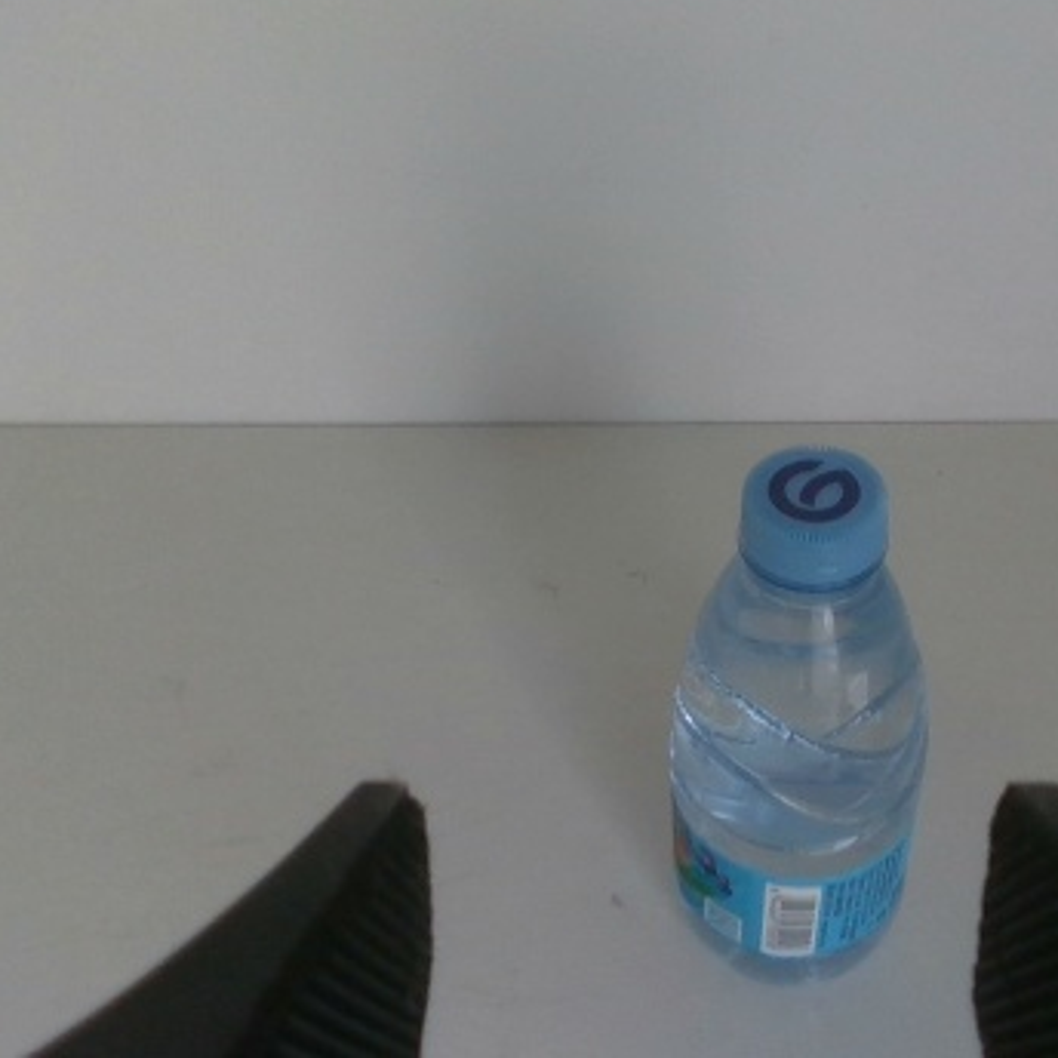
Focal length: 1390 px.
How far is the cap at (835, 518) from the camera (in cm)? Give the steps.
Actual size ≈ 3.1 cm
Edge pixels: (742, 518), (887, 518)
Size in pixels = 887 - 742 = 145 px
Distance = focal length · actual size / size in pixels = 1390 · 3.1 / 145 = 29.7 cm
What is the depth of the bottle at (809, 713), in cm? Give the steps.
Actual size ≈ 6.3 cm
Edge pixels: (676, 698), (924, 727)
Size in pixels = √((924 - 676)² + (727 - 698)²) = 250 px
Distance = focal length · actual size / size in pixels = 1390 · 6.3 / 250 = 35.0 cm
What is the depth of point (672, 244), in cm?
50.6
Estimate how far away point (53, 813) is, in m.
0.435
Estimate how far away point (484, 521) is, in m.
0.525
